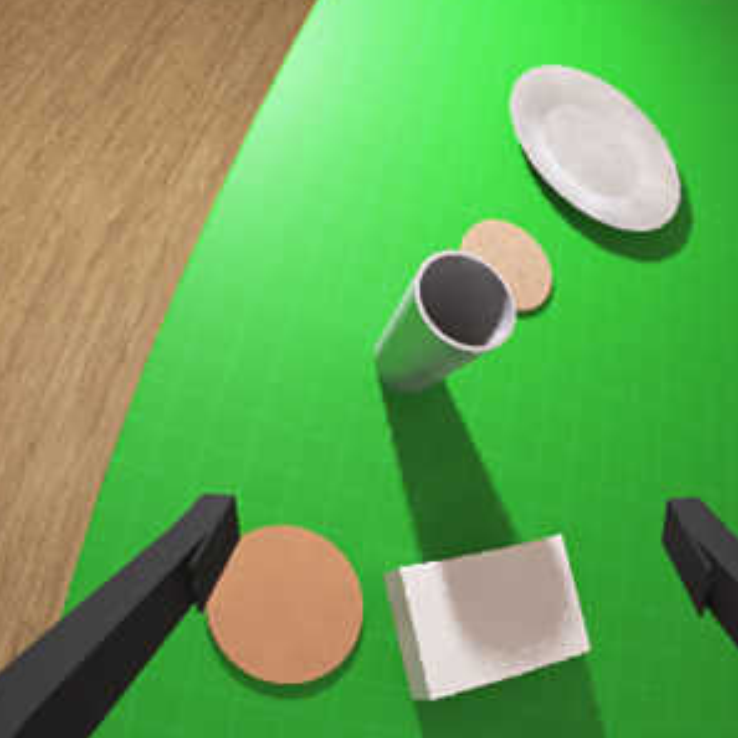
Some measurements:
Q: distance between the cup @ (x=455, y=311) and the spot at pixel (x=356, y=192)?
approximately 0.143 metres
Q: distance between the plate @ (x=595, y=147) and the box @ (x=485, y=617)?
approximately 0.486 metres
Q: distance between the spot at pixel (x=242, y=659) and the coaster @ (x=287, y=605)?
approximately 0.044 metres
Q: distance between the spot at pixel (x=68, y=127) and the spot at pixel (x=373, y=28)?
approximately 0.966 metres
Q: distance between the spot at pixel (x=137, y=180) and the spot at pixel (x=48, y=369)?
approximately 0.432 metres
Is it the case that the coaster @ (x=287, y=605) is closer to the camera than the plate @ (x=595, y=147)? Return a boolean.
true
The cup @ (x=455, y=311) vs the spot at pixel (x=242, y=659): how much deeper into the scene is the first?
approximately 0.089 metres
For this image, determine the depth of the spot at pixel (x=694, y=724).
approximately 0.480 metres
